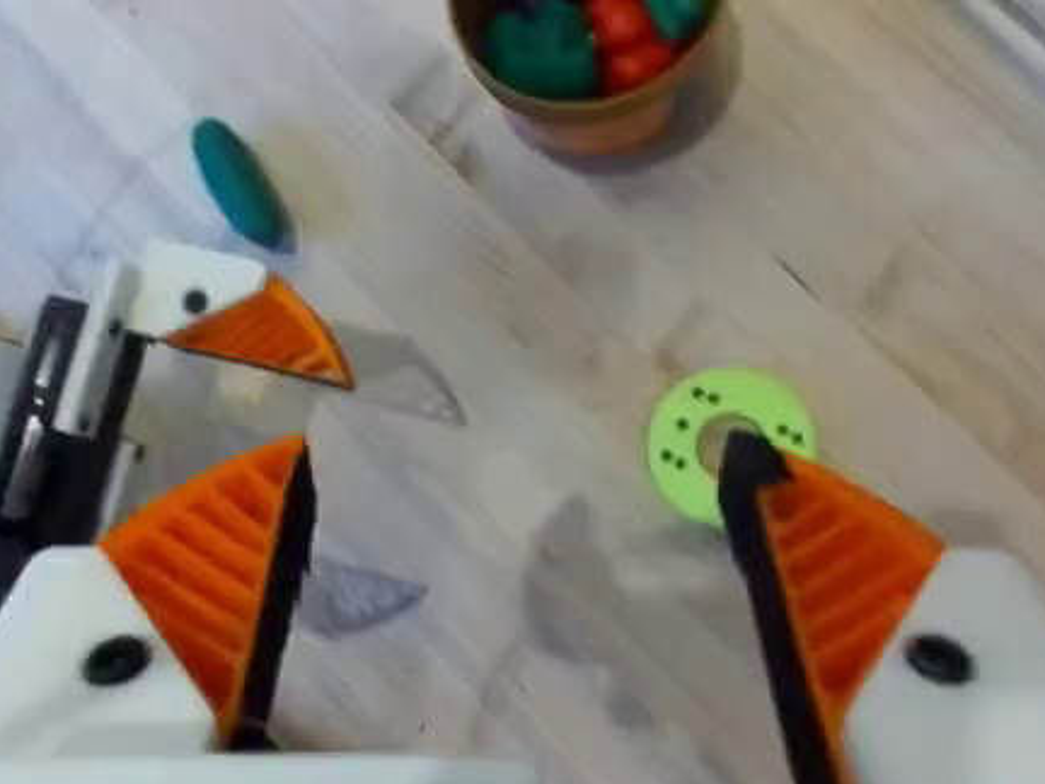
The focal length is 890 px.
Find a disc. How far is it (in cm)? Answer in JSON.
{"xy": [724, 400], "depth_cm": 47.7}
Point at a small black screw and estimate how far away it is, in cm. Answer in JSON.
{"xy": [117, 661], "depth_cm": 16.5}
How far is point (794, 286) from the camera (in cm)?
49.4
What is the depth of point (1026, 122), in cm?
47.9
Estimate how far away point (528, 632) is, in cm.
50.5
